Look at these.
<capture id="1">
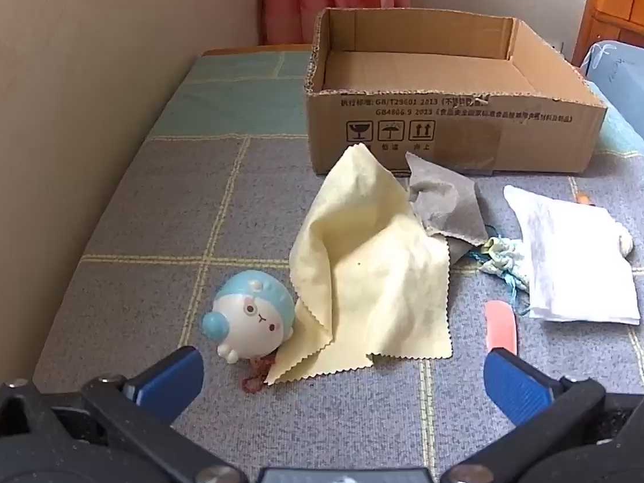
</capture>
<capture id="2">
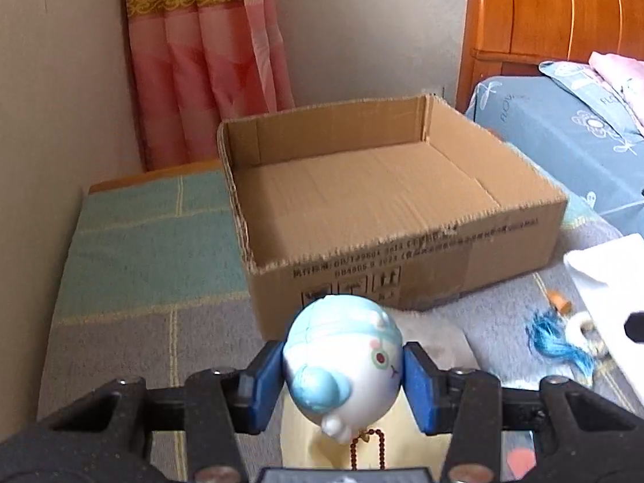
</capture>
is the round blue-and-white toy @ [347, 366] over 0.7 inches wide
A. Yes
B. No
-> A
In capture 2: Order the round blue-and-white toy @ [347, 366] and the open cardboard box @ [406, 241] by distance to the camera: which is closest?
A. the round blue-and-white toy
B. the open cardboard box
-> A
